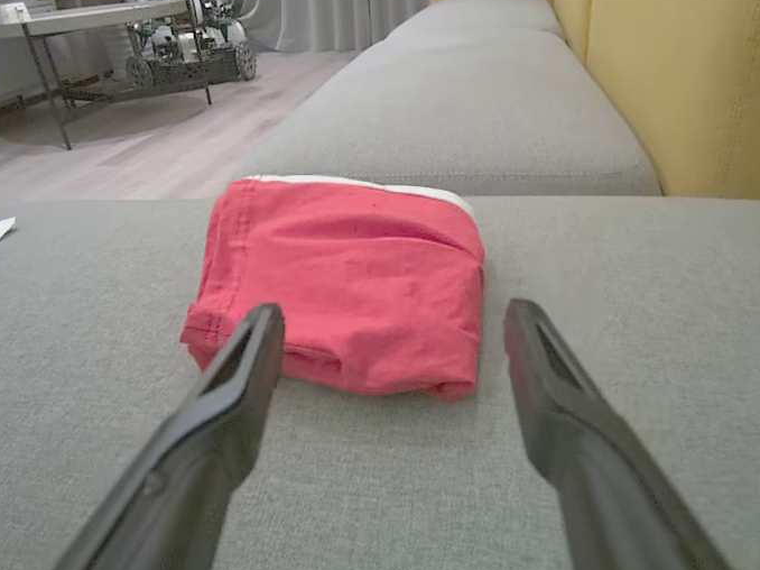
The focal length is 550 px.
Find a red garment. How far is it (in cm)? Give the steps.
Pixel: (357, 251)
Endpoints: (203, 271), (480, 300)
Size in pixels = sqrt((480 - 203)**2 + (300 - 271)**2) = 279 px
Real size ~ 15.3 cm
Depth = focal length * real size / size in pixels = 550 * 15.3 / 279 = 30.2 cm
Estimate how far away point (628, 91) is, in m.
0.905
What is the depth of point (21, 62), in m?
2.465
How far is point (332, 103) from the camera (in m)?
0.895
